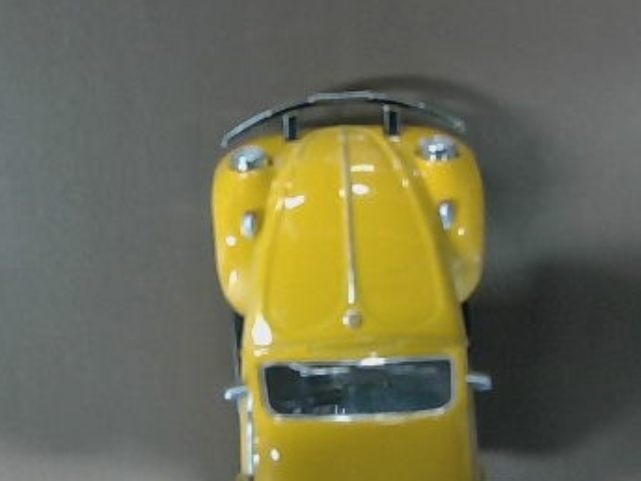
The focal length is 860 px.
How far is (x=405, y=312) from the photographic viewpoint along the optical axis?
13.9cm

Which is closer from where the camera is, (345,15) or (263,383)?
(263,383)

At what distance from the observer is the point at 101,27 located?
0.539 feet

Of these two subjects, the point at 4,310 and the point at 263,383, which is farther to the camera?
the point at 4,310

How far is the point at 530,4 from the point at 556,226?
1.69 inches

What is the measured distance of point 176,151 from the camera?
16.9 cm

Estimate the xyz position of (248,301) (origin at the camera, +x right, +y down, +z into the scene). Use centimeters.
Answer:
(-1.2, 1.0, 14.5)

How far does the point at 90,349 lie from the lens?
176 millimetres

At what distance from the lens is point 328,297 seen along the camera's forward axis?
0.459 feet

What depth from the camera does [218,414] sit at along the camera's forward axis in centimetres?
17.8

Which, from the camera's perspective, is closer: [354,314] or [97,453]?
[354,314]

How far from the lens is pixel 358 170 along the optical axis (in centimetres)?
14.4

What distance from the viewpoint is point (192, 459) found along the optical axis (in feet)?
0.590

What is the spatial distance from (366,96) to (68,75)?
58 mm

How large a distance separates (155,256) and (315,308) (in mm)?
47

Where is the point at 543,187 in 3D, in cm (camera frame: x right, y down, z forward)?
(4.3, -1.0, 17.0)

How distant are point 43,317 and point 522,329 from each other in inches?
3.82

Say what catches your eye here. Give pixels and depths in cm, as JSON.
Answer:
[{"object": "yellow beetle car", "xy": [356, 347], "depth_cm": 13.8}]
